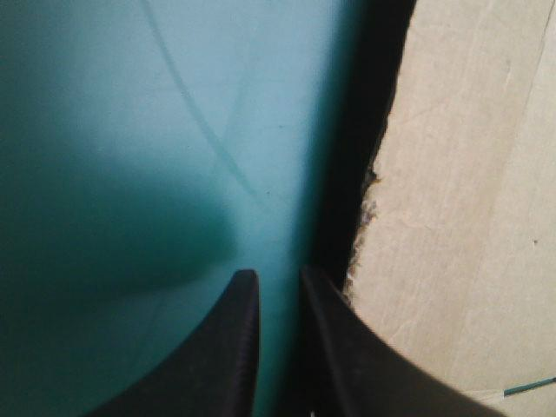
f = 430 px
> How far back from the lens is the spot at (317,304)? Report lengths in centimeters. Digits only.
9.4
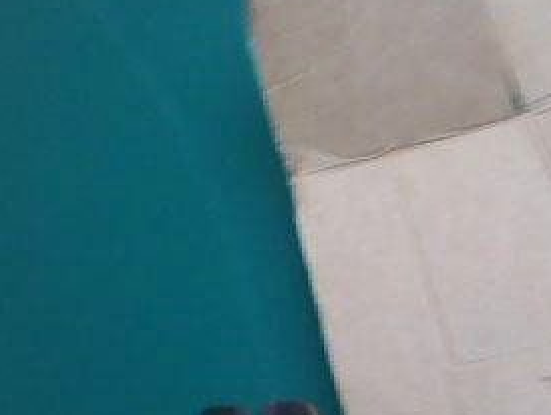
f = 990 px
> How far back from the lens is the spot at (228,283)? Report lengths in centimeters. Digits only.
41.8
